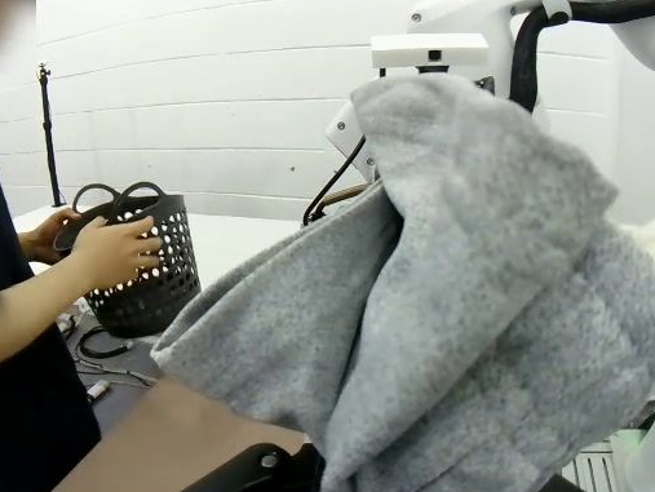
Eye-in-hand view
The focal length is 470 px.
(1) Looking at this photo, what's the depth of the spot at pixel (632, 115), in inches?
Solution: about 51.7 inches
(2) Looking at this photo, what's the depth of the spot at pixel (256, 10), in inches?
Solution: about 61.3 inches
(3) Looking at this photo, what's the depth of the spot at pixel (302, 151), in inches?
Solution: about 66.2 inches
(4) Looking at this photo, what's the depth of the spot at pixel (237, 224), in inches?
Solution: about 52.5 inches
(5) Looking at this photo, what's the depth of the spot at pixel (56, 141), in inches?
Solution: about 79.3 inches
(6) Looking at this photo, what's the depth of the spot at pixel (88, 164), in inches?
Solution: about 78.7 inches
